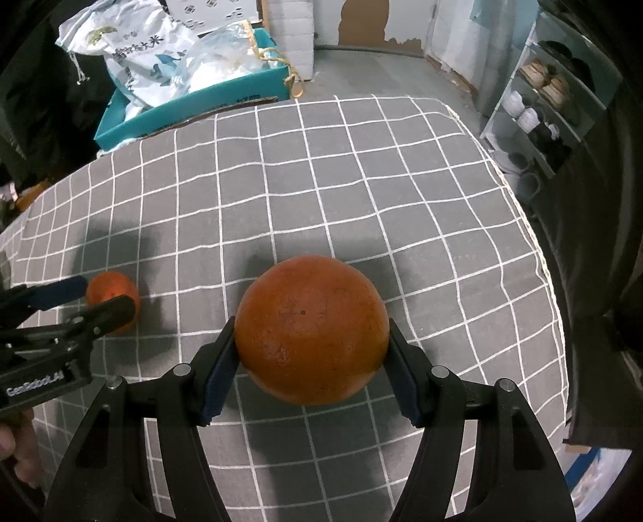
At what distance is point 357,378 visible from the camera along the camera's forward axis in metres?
0.083

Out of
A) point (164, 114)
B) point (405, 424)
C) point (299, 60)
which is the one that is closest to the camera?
point (405, 424)

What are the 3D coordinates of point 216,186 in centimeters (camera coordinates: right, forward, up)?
(-7.9, 19.1, 6.1)

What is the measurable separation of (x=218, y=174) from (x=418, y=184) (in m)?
0.168

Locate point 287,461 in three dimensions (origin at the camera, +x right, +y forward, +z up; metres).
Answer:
(-0.015, 0.117, -0.127)

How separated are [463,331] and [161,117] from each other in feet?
1.514

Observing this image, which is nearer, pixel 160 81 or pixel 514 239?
pixel 514 239

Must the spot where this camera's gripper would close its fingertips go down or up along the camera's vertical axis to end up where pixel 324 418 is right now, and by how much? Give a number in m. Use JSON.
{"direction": "down", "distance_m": 0.062}

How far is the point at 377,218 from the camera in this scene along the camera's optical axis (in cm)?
17.9

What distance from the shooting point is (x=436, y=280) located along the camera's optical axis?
6.10 inches

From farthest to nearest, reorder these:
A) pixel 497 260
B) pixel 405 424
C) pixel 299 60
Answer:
pixel 299 60, pixel 497 260, pixel 405 424

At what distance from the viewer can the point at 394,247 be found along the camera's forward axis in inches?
6.68

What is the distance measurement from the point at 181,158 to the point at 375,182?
0.173 metres

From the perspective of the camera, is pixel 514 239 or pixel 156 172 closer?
pixel 514 239

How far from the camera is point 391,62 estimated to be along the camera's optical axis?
1.021 m

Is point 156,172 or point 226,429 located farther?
point 156,172

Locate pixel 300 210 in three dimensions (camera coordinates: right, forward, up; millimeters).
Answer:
(-8, 187, 38)

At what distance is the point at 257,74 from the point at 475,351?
0.421 meters

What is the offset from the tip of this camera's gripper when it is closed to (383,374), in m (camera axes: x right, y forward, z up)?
(0.045, 0.011, -0.035)

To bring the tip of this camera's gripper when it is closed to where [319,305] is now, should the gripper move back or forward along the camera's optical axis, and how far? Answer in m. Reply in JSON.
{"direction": "back", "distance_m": 0.043}

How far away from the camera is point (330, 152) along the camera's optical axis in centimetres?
20.2

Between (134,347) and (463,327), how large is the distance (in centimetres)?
24.3

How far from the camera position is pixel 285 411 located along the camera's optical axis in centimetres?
13.4

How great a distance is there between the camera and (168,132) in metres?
0.189

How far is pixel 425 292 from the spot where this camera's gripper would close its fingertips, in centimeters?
8.2

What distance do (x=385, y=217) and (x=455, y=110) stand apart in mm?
1118

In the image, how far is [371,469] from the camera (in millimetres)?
112
